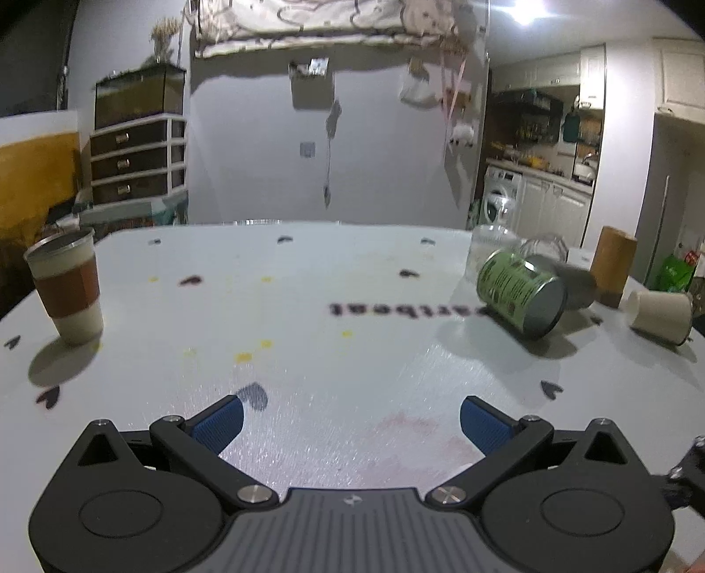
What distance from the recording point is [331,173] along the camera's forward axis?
109.1cm

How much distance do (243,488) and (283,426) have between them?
0.465 ft

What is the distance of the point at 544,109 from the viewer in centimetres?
206.3

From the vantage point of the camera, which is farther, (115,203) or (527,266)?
(115,203)

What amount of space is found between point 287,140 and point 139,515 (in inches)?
46.83

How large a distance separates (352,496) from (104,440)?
74 millimetres

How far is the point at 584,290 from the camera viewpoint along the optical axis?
337 mm

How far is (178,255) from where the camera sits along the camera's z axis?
1.433 feet

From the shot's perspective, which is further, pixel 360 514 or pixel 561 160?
pixel 561 160

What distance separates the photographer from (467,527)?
0.049 m

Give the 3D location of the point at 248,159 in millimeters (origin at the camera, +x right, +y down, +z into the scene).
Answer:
(-369, -577, 1030)

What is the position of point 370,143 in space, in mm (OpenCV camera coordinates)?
(65, -629, 1040)

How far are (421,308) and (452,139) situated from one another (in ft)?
3.235

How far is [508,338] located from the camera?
1.003 feet

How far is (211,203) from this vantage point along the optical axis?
1.094 meters

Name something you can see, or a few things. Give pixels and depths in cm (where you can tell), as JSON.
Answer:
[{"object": "white table", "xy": [352, 352], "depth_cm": 27.2}, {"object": "clear glass", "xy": [547, 246]}, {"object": "grey cup", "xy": [573, 287], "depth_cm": 32.4}, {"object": "green can", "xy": [521, 292], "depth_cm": 28.3}, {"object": "brown-sleeved cup", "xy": [66, 287]}, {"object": "brown cylinder", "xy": [612, 271], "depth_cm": 37.5}]

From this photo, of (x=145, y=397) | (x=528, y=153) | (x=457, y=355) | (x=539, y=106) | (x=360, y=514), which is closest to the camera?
(x=360, y=514)

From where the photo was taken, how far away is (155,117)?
0.729 m
